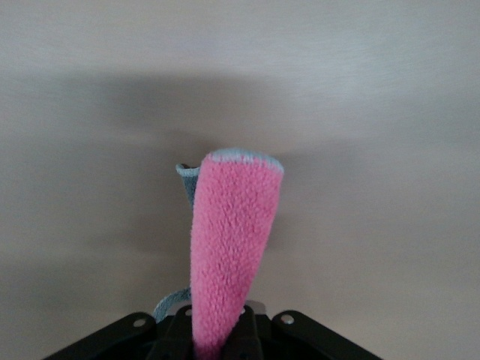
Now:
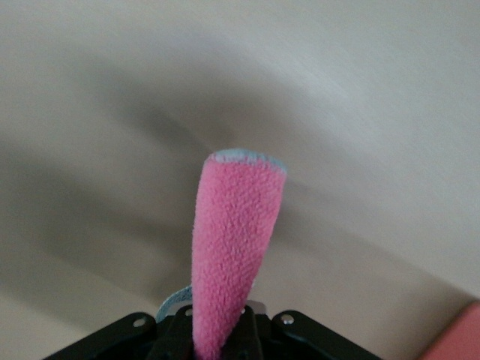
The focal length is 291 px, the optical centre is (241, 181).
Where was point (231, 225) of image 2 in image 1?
moved
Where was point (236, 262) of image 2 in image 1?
moved
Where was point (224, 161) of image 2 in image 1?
moved
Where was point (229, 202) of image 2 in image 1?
moved
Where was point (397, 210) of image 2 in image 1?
out of view
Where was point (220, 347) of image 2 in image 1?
on the gripper
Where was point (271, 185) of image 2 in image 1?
moved
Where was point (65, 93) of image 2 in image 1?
[414, 230]
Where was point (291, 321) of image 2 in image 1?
on the gripper
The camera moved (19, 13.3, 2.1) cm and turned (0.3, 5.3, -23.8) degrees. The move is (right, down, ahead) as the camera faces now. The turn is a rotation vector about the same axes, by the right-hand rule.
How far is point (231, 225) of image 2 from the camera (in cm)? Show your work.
In image 1: it moved, so can't triangulate
Depth: about 11.6 cm
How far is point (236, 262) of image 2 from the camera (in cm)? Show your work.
In image 1: it moved, so can't triangulate
Depth: about 11.9 cm
